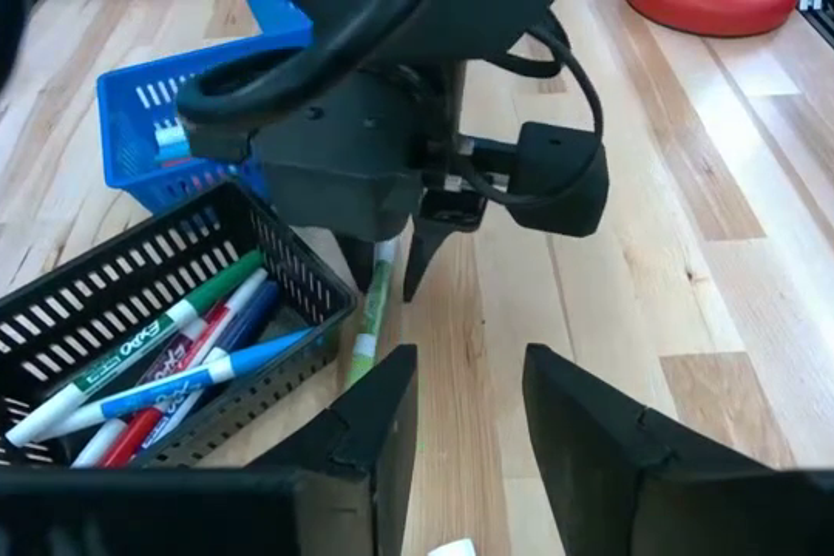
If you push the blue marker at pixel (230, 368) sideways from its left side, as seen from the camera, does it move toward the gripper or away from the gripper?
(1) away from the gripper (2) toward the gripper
2
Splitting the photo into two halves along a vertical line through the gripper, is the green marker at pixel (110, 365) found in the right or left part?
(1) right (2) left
2
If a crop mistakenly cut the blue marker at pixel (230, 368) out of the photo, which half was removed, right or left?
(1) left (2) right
1
